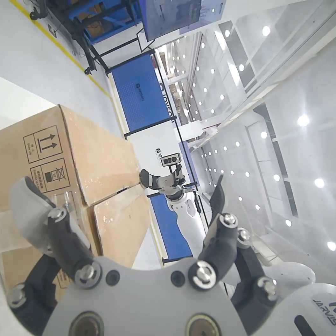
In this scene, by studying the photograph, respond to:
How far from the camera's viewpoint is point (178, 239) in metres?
3.208

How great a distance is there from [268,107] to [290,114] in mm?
686

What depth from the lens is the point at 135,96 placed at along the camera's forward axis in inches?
126.95

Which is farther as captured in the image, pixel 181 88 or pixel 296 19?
pixel 181 88

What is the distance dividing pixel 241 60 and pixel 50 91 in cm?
512.2

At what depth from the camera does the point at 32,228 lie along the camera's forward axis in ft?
0.222

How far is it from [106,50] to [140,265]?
3717 mm

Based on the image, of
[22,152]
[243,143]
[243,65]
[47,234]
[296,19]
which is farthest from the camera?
[243,143]

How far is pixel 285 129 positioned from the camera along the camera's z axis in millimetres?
4352

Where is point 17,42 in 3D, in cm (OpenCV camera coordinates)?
(-116.7, -100.0, 95.5)

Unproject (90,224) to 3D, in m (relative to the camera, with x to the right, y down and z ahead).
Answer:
(-0.085, 0.063, 0.155)

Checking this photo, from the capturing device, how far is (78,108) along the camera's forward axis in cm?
165.3

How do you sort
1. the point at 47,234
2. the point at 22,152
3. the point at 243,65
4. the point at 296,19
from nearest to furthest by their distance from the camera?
the point at 47,234, the point at 22,152, the point at 296,19, the point at 243,65

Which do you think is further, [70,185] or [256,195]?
[256,195]

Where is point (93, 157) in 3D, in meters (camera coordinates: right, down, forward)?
(-0.101, -0.015, 0.195)

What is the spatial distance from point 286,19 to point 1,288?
17.006 ft

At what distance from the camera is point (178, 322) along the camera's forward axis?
0.146ft

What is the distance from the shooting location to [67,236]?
6.5 centimetres

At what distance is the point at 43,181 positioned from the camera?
0.150m

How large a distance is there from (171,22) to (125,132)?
199.7 cm

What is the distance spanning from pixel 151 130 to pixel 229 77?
133.63 inches

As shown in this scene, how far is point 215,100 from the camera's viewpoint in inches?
229.80

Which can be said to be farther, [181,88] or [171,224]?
[181,88]
